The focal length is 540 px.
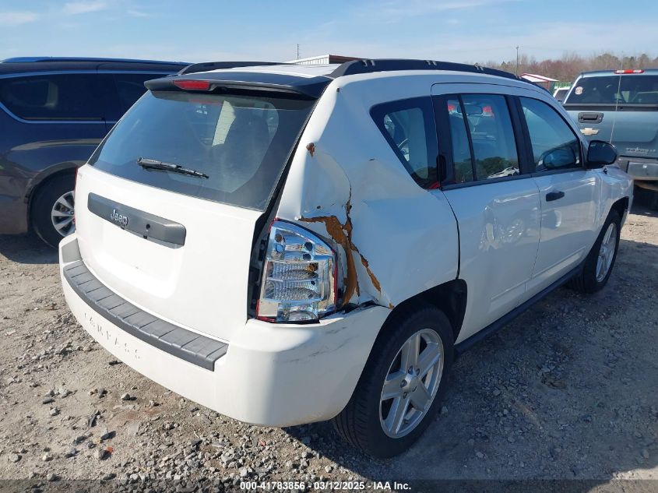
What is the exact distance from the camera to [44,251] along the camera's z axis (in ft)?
19.1

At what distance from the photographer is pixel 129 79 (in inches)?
246

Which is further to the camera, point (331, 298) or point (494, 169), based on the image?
point (494, 169)

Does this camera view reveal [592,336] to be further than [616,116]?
No

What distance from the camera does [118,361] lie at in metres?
3.46

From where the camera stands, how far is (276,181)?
85.0 inches

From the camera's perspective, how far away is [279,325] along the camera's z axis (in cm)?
210

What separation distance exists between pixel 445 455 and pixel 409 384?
442 mm

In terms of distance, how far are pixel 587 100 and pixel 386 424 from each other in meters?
8.03

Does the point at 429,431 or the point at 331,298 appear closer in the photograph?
the point at 331,298

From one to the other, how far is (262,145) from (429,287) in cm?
102

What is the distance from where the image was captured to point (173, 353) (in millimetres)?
2236

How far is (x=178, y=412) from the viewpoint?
3018 mm

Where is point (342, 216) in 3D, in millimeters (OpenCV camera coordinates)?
(53, -123, 2189)

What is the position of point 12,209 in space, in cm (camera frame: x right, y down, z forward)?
(-310, -36, 532)

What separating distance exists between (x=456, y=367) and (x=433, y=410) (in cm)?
77

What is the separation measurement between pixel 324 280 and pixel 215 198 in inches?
22.9

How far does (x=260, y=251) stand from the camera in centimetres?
211

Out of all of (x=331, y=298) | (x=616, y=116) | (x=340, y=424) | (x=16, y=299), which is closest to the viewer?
(x=331, y=298)

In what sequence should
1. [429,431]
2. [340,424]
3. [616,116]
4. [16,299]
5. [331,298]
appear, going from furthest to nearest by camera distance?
[616,116] > [16,299] > [429,431] > [340,424] > [331,298]

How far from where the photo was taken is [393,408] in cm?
271

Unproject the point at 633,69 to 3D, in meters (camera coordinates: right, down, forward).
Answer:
(4.84, -2.81, 8.61)

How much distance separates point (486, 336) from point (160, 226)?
6.66 ft
